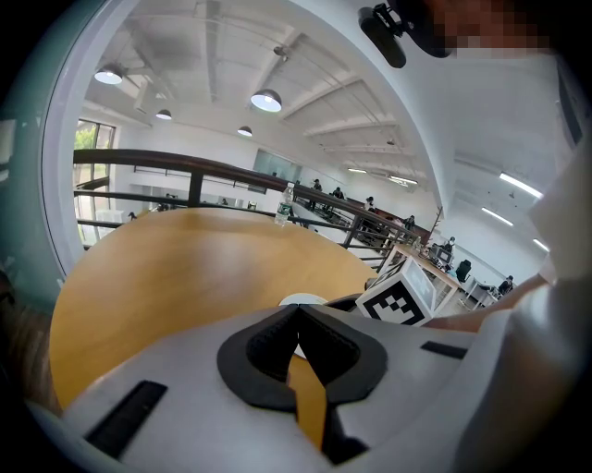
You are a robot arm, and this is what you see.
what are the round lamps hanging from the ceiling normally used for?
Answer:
lighting up the room
Estimate the camera's range to the surface at <209, 259>.
Answer:
Around 32.7 centimetres.
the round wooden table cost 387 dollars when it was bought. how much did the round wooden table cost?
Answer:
it cost 387 dollars.
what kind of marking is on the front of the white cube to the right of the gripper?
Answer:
it has a blocky black and white square marker pattern.
Give me the direct distance from the point at <301, 299> to the surface at <209, 259>.
Answer:
Around 25.3 centimetres.
Tell which is farther away: the surface at <198, 222> or the surface at <248, 306>.
Answer:
The surface at <198, 222>.
Give me the depth of the point at <301, 299>.
Answer:
Around 30.5 centimetres.
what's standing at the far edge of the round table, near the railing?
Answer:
a clear bottle
